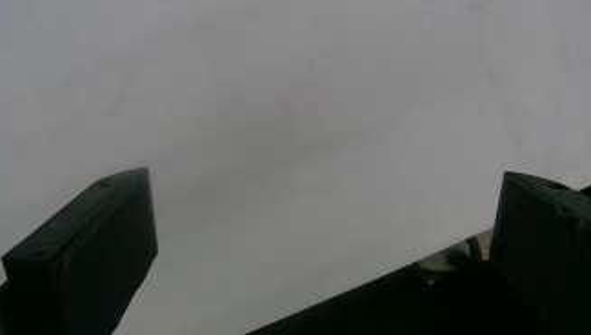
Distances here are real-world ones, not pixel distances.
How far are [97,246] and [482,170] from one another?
6.66 inches

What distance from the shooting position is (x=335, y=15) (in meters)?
0.163

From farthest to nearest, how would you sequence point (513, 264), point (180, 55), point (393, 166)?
point (393, 166) → point (180, 55) → point (513, 264)

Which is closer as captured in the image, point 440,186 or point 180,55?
point 180,55

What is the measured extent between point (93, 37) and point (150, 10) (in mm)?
25

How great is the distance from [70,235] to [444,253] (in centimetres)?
17.6

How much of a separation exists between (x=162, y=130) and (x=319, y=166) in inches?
2.70

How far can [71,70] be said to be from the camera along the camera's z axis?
0.503 ft

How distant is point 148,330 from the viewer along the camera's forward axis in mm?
179

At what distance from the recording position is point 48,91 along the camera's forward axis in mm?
154

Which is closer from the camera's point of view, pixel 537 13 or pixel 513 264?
pixel 513 264

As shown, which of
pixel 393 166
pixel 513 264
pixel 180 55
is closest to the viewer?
pixel 513 264

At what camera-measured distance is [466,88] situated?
17.7cm

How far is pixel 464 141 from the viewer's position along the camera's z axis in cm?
18.1

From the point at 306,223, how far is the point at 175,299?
0.226 feet

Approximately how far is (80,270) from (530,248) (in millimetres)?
84

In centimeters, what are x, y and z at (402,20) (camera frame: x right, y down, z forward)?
(4.5, -6.2, 16.7)

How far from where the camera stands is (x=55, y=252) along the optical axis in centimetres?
6.0

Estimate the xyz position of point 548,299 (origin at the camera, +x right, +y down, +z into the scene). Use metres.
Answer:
(0.048, 0.025, 0.077)

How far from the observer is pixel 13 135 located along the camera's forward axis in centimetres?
15.5

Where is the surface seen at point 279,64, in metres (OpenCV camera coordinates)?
(-0.007, -0.043, 0.164)

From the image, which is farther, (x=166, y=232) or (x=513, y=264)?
(x=166, y=232)

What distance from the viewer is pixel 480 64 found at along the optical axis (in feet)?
0.576
